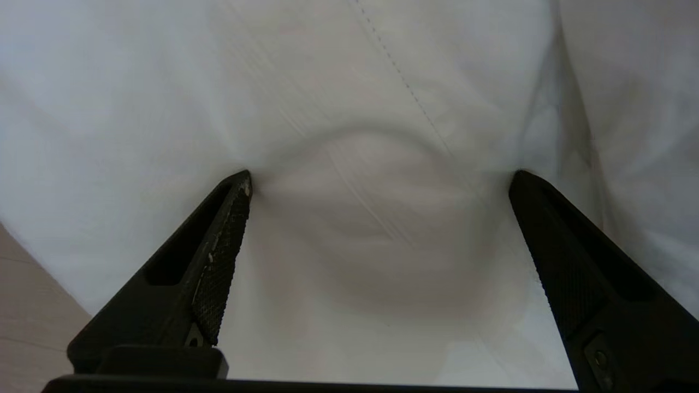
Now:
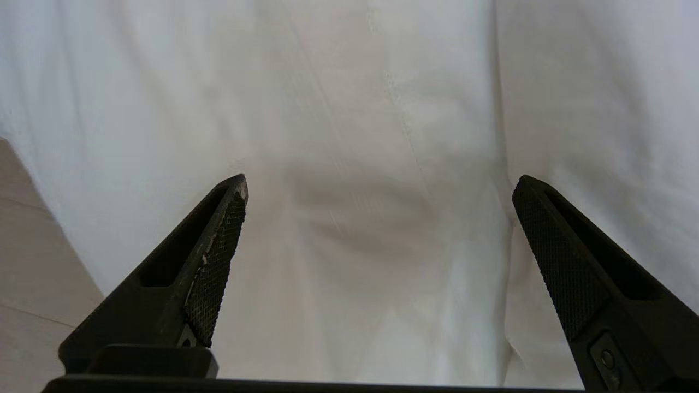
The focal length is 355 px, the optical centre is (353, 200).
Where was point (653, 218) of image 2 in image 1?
out of view
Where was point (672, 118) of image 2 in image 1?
out of view
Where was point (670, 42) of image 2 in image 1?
out of view
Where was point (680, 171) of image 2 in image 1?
out of view
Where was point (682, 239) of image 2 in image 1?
out of view
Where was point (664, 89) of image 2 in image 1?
out of view
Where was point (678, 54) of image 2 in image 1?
out of view
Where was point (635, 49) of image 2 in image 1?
out of view
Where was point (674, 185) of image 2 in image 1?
out of view
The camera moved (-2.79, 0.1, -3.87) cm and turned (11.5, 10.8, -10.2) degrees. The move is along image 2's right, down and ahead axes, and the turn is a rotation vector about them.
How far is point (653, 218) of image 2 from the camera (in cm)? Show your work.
Same point in image 1: out of view, so can't triangulate
Depth ≈ 15.9 cm
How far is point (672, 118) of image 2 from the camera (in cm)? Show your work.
Same point in image 1: out of view, so can't triangulate
Depth ≈ 15.2 cm
